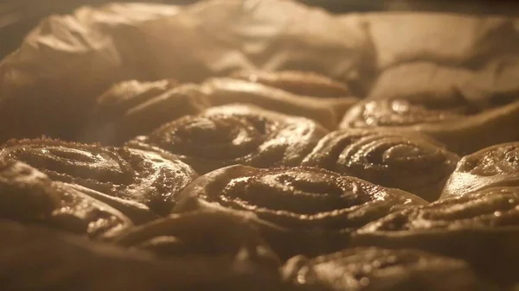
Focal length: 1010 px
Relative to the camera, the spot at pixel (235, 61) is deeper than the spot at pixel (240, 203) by 14.3 cm.
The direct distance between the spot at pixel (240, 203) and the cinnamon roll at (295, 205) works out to 1.8 cm.
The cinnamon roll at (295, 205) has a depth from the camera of 32.8 cm.
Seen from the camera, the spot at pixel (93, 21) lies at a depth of 45.0 cm.
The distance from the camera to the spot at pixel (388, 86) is 45.0 cm.
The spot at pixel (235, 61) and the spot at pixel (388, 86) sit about 7.3 cm from each other.
